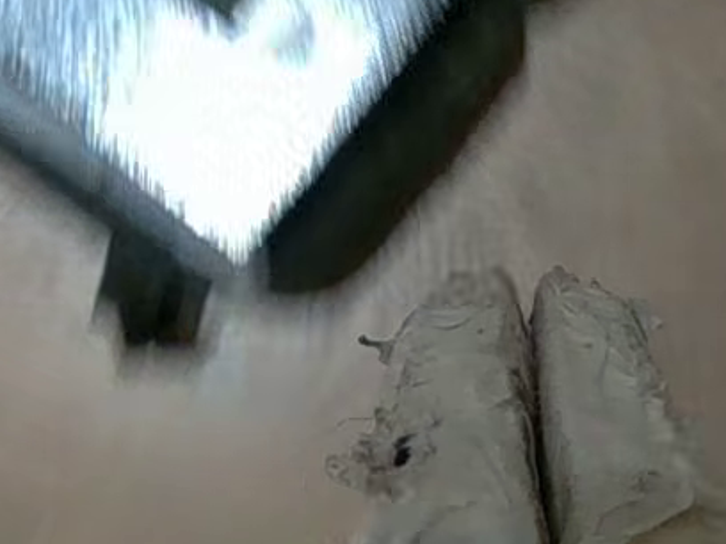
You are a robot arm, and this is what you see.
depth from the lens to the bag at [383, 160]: 520 mm
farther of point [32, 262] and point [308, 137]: point [32, 262]
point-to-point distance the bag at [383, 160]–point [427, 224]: 170 mm
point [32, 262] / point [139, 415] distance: 108 mm
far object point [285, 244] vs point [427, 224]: point [427, 224]
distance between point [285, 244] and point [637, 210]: 255 mm
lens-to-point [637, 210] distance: 682 mm
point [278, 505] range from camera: 678 mm
